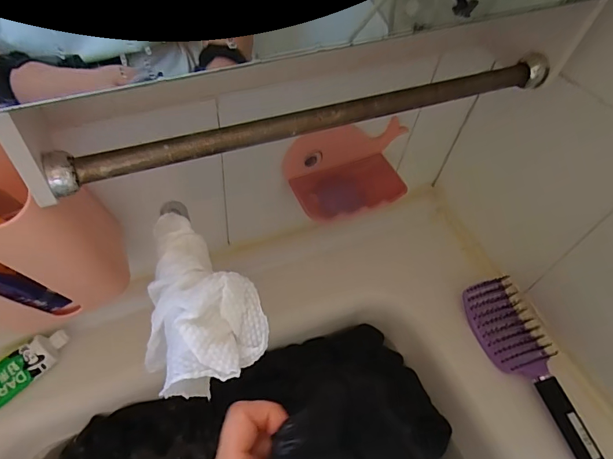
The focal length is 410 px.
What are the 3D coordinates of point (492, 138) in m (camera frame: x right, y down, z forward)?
(0.245, -0.121, 0.566)

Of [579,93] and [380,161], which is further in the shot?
[380,161]

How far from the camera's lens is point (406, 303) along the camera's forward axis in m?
0.600

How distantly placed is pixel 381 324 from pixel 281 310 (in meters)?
0.143

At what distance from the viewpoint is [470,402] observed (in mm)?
518

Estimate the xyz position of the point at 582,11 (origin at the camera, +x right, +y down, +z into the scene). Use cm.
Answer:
(23.0, -18.3, 36.3)

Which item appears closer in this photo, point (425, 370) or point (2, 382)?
point (2, 382)

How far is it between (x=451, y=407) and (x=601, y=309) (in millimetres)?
204

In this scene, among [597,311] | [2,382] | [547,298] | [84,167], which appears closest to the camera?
[84,167]

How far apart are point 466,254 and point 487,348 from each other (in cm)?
14.1

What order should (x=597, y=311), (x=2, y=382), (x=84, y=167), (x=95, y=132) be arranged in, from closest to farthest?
(x=84, y=167)
(x=95, y=132)
(x=2, y=382)
(x=597, y=311)

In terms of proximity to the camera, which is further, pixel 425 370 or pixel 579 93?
pixel 425 370

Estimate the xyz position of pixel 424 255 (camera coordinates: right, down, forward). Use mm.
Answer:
(176, 39, 635)

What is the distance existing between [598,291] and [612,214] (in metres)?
0.092

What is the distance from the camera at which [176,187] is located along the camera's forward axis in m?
0.499

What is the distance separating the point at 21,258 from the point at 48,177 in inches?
3.64

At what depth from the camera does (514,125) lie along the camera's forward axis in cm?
53.3

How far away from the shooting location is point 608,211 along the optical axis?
0.452 metres

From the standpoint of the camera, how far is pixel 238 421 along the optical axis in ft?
0.786

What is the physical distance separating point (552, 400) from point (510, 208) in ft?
0.775

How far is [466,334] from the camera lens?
1.823 feet

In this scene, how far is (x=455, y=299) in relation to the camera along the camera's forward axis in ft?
1.936

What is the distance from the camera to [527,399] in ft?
1.641
